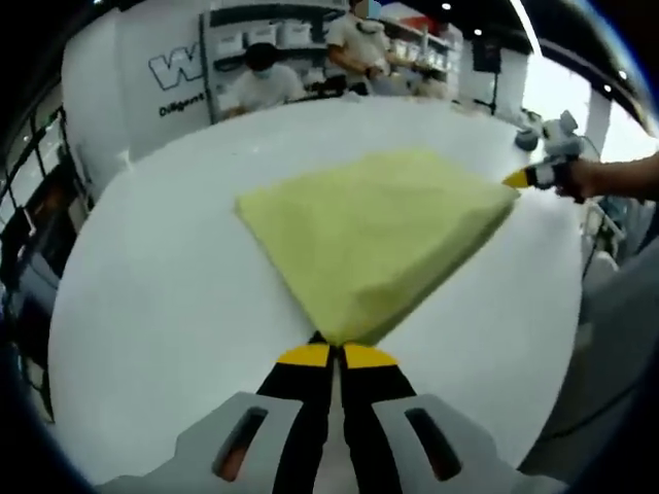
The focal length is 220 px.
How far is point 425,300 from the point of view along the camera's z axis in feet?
0.518

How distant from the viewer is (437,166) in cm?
31.8

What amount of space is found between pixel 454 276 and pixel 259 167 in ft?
1.099

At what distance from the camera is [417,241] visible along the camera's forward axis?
0.629ft

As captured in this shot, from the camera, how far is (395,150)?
370 millimetres

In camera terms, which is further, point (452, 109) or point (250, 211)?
point (452, 109)

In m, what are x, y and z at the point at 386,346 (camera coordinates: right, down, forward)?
(0.035, 0.066, 0.135)

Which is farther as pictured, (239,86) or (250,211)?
(239,86)

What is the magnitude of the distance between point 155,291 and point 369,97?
1.427 metres

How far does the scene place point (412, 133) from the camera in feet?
1.611

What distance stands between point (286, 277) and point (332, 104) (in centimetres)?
97.6

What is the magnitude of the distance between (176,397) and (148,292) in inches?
4.70

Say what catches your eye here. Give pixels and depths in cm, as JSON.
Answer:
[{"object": "white round table", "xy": [165, 309], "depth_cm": 15.3}, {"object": "folded yellow garment", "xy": [376, 232], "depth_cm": 19.9}]

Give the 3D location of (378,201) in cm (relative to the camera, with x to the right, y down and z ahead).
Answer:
(4.8, -5.2, 23.3)

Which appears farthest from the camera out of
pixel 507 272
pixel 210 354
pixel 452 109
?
pixel 452 109

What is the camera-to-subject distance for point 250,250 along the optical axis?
203 millimetres

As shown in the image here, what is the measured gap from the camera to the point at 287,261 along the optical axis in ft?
0.616

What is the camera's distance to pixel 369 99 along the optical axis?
104.9 centimetres
